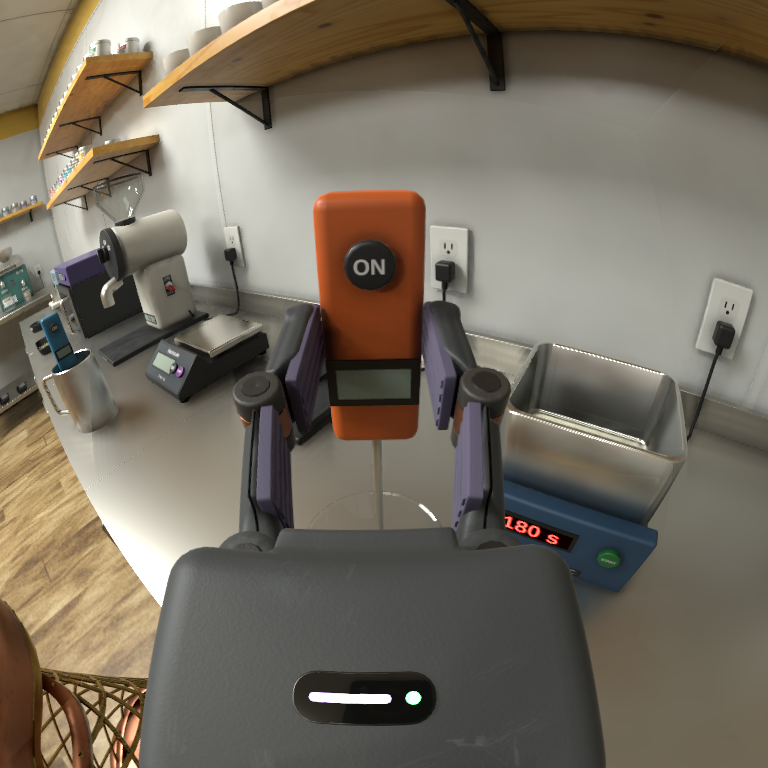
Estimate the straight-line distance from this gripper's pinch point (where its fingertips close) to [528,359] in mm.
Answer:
270

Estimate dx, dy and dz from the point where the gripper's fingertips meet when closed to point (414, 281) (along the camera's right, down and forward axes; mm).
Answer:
(15, -24, -5)

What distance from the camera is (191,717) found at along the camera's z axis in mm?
32

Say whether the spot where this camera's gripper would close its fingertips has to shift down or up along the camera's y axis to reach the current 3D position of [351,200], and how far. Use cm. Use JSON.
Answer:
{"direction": "up", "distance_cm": 4.9}

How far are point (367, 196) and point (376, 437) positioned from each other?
10.4cm

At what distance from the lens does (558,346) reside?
0.383m

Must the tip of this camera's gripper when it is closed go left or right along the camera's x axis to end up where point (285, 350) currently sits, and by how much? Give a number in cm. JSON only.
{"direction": "left", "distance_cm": 2.7}

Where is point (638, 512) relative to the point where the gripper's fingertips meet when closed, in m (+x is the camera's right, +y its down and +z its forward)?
(0.224, 0.124, 0.122)

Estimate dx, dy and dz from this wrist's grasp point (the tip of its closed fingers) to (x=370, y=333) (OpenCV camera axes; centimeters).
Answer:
(-0.1, -0.7, 0.6)

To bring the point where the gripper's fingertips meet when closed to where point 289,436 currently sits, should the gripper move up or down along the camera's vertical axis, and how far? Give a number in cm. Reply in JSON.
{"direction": "down", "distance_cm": 2.9}

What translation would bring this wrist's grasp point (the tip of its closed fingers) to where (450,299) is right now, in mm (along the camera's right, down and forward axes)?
(123, -138, 512)

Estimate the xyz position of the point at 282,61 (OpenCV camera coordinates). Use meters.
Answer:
(-0.175, -0.556, 0.458)

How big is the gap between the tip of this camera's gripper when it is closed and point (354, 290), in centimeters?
2.2

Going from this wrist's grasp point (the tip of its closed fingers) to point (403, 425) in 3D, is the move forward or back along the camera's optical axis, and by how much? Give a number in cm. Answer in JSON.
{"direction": "forward", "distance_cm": 3.0}

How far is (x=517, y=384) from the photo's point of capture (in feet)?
1.066

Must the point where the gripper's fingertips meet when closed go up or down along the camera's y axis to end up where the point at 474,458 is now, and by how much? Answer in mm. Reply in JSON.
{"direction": "down", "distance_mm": 30}

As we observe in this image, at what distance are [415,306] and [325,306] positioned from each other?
0.033 meters

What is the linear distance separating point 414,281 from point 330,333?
0.124 feet

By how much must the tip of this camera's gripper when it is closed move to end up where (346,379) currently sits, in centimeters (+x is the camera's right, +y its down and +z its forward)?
(-1.1, 1.1, 1.5)

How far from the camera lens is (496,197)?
508 millimetres
